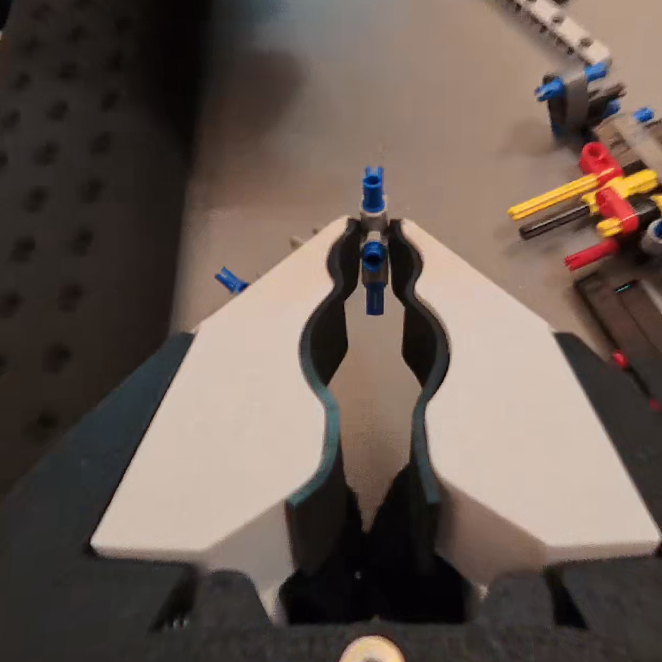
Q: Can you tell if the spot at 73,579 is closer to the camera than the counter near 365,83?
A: yep
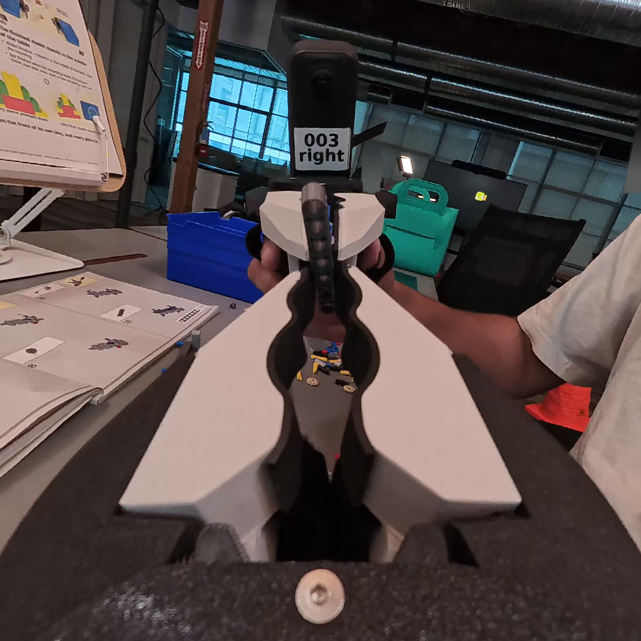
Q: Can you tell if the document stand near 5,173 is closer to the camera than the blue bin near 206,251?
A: yep
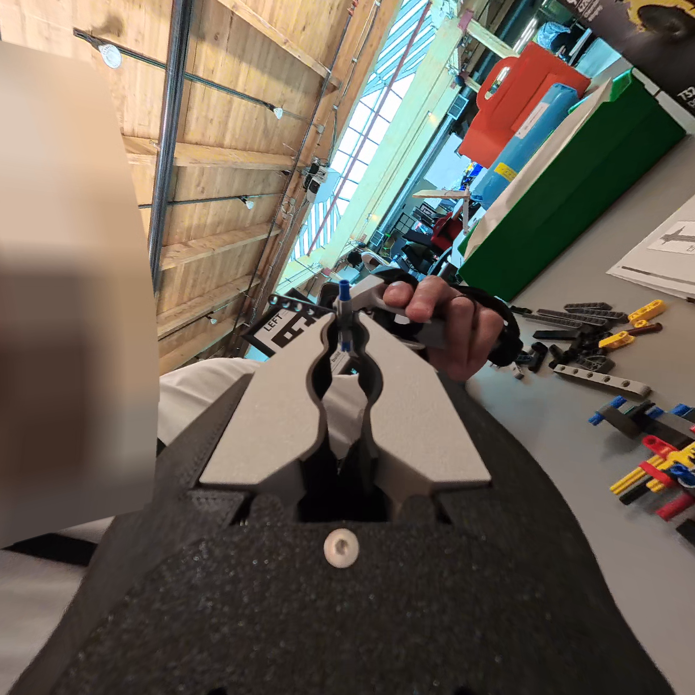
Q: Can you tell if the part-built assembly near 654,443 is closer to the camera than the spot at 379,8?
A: yep
